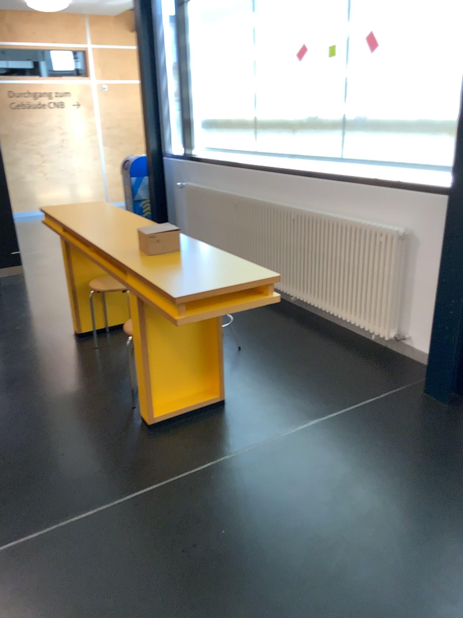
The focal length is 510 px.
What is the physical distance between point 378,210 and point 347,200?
0.29 meters

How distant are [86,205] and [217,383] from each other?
1.88m

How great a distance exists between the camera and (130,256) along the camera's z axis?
8.46ft

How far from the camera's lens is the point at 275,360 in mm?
3385

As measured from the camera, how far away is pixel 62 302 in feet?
14.6

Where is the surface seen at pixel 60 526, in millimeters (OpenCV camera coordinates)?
(-685, 901, 2049)

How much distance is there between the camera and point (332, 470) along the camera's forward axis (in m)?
2.33

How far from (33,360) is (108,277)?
77 cm

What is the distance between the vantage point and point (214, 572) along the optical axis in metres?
1.83

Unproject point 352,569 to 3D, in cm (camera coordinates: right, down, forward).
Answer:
(44, 96, 183)

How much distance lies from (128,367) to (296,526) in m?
1.68

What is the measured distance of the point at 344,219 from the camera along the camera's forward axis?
355cm

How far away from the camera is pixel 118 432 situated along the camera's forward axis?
8.71 feet

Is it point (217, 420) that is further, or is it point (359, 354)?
point (359, 354)

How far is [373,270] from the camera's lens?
11.0ft

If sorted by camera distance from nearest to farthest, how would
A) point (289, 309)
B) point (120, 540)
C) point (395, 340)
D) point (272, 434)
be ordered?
point (120, 540), point (272, 434), point (395, 340), point (289, 309)

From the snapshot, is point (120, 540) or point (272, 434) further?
point (272, 434)

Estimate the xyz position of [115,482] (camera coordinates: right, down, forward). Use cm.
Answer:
(-52, 81, 229)

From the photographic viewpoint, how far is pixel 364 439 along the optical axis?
255 centimetres

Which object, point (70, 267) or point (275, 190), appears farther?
point (275, 190)

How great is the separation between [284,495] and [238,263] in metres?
1.03

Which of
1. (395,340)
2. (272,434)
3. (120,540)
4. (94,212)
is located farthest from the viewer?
(94,212)

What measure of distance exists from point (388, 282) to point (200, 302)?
5.46 ft
